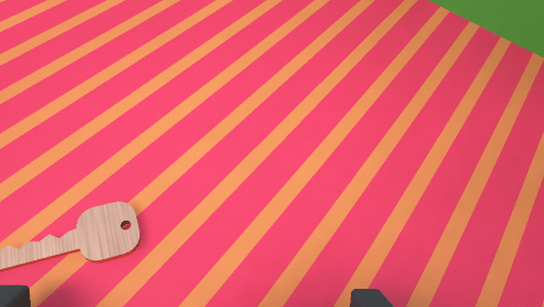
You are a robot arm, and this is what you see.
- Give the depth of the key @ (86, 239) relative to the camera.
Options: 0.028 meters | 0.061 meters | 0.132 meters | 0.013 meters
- 0.132 meters
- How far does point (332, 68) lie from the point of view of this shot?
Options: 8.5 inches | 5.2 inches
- 8.5 inches
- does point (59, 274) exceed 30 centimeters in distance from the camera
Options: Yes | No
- No
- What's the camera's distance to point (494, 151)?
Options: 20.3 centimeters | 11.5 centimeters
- 20.3 centimeters
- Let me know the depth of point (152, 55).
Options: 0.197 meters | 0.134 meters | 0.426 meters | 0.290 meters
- 0.197 meters
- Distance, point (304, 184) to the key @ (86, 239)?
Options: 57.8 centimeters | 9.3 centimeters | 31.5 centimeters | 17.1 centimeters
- 9.3 centimeters
